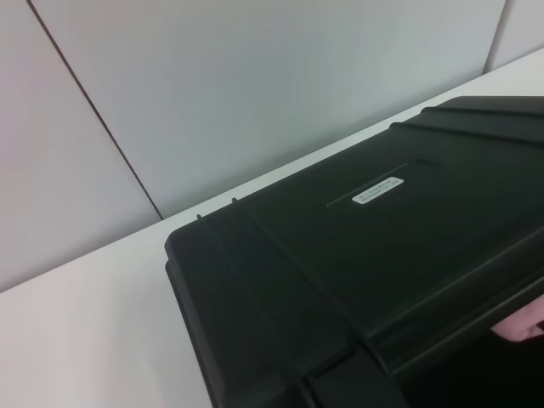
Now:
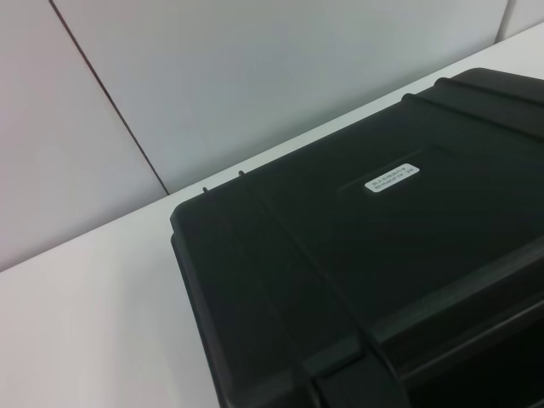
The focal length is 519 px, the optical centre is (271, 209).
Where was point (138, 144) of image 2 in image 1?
[133, 171]
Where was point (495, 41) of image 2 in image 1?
[483, 72]
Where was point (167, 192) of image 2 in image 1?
[161, 217]
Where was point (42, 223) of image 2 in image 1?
[38, 247]
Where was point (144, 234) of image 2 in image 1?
[138, 258]
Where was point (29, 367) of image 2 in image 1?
[21, 391]
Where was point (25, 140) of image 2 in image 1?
[23, 168]
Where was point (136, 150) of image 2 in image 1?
[131, 176]
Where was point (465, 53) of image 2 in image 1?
[452, 84]
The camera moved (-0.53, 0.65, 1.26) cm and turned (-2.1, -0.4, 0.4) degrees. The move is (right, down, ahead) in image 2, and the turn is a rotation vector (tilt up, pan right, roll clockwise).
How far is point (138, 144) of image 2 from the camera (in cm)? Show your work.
Match in image 1: (133, 171)
Lens distortion: small
With the camera's turn undone = (133, 171) rotated by (2.1, 0.4, -0.4) degrees = (136, 153)
Shift in y = 153 - 144 = 9 px, too small to triangulate
Depth: about 50.9 cm
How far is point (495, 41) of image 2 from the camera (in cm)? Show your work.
Match in image 1: (483, 72)
Lens distortion: small
With the camera's turn undone = (483, 72) rotated by (2.1, 0.4, -0.4) degrees = (488, 49)
Shift in y = 49 - 41 = 8 px, too small to triangulate
Depth: about 65.8 cm
